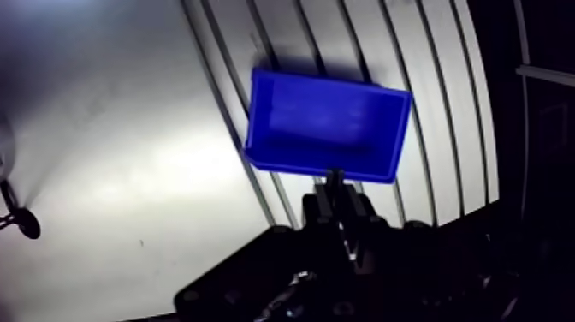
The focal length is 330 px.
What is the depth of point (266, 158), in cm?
35.9
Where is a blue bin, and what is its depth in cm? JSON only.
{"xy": [328, 123], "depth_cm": 40.0}
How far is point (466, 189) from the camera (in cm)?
43.4
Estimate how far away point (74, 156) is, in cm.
39.9
